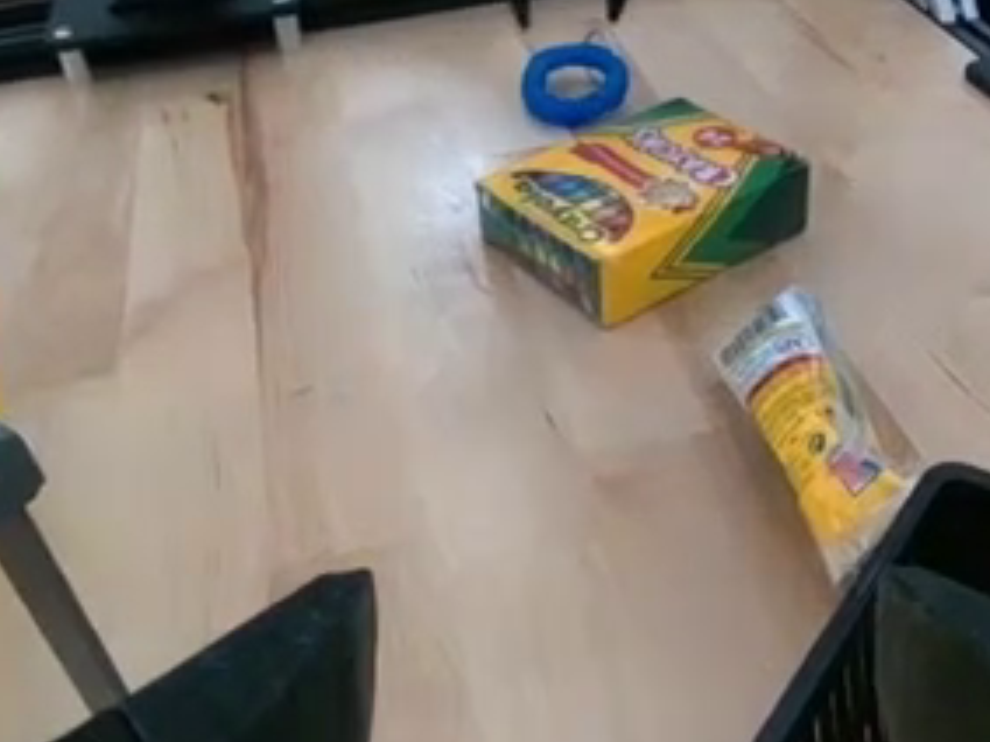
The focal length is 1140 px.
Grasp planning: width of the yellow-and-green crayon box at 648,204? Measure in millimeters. Approx. 99 millimeters
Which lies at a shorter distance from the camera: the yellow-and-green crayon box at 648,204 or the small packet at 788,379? The small packet
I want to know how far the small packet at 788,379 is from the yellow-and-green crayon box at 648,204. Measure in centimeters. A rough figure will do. Approx. 10 centimeters
